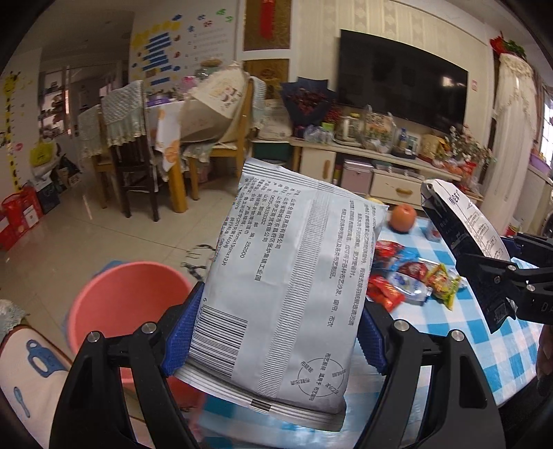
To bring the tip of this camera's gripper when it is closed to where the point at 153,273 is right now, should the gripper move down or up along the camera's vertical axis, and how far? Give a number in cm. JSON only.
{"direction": "down", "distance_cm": 3.9}

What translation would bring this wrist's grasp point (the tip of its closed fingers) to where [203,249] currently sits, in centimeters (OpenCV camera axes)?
(-26.2, 3.8, 58.1)

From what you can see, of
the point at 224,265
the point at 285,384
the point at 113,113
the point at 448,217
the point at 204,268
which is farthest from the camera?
the point at 113,113

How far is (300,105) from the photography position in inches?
52.43

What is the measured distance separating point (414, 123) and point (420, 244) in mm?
1533

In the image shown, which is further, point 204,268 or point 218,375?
point 204,268

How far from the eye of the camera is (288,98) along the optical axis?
4.418ft

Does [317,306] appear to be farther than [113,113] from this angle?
No

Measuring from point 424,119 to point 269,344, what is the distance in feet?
6.522

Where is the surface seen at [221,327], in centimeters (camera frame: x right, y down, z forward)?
(-2.5, 4.3, 8.4)

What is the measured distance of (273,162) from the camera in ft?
5.388

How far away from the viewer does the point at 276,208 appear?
111 mm

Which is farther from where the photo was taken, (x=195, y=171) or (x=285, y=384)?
(x=195, y=171)

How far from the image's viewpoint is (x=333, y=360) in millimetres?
77

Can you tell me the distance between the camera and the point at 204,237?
1.202 m

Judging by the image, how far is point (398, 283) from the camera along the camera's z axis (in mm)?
332

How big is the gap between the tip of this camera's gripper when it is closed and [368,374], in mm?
214

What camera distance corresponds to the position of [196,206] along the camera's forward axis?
1.501 m

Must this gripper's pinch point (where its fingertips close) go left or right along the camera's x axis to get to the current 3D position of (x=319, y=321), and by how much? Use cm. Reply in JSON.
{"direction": "right", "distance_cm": 1.8}

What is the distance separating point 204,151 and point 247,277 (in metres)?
1.451

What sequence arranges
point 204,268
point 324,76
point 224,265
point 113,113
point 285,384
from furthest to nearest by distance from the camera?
point 324,76, point 113,113, point 204,268, point 224,265, point 285,384

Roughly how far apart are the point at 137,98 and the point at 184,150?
22.57 inches

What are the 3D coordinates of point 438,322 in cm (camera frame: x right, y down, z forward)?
(28.2, 16.6, 26.7)

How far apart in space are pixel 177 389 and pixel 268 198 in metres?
0.269

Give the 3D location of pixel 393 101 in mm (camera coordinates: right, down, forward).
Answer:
(929, -1028, 1303)

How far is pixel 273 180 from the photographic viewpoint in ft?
0.406

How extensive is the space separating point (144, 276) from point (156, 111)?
114.3cm
